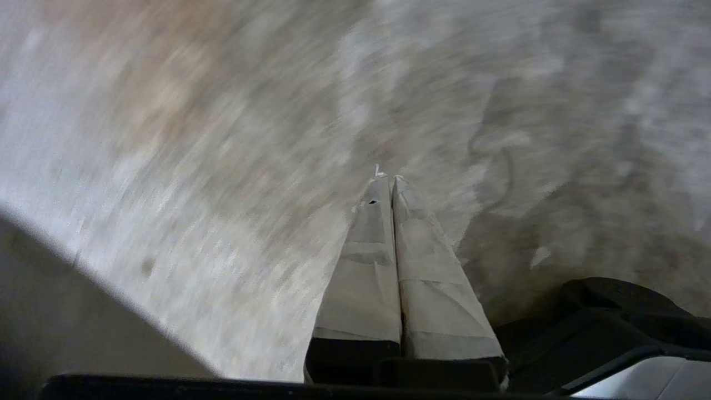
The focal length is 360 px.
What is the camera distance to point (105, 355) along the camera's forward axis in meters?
0.65

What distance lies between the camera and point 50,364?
0.67 meters

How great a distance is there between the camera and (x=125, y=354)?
0.65 m

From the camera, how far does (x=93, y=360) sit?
2.158 ft

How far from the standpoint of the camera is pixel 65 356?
66.0 centimetres

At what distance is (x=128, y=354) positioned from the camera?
64.8 centimetres
